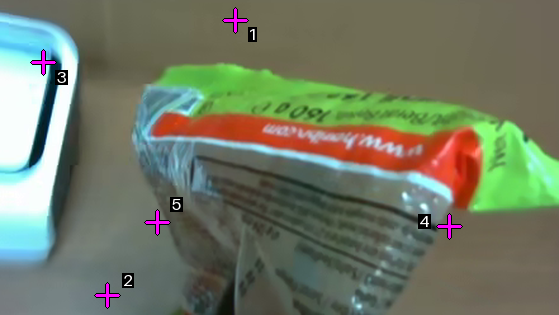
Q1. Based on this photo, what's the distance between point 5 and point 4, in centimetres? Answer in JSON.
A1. {"result_cm": 25.9}

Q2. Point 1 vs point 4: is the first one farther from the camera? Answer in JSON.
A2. {"result": false}

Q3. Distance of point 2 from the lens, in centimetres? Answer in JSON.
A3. {"result_cm": 26.3}

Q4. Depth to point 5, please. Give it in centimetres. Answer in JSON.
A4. {"result_cm": 29.9}

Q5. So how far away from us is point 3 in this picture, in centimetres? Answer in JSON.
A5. {"result_cm": 24.1}

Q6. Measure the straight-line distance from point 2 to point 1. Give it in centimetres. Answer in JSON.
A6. {"result_cm": 22.0}

